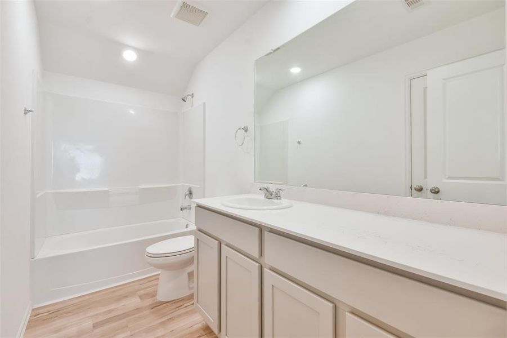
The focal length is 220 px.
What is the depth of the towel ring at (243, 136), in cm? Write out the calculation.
Opposite edges: (244, 125), (239, 146)
Real span ≈ 20.2 cm
Apparent span = √((244 - 239)² + (146 - 125)²) = 22 px
Depth = focal length · real span / apparent span = 220 · 20.2 / 22 = 202.0 cm
